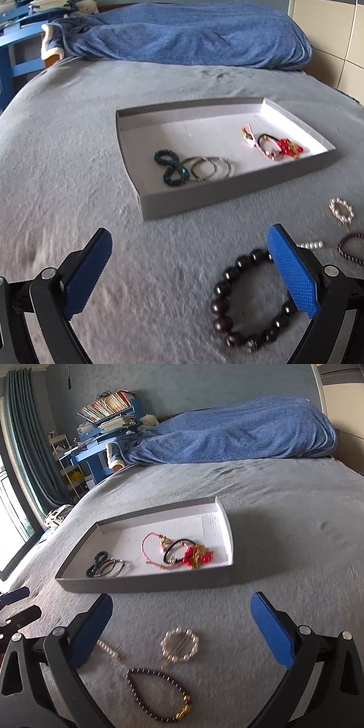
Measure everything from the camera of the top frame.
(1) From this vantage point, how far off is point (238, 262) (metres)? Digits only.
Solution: 0.158
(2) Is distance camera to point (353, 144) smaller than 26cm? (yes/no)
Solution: no
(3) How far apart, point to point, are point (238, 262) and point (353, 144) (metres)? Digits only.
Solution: 0.418
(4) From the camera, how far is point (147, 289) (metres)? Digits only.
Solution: 0.146
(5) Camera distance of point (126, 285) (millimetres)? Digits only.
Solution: 147
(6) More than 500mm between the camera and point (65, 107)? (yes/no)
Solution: no
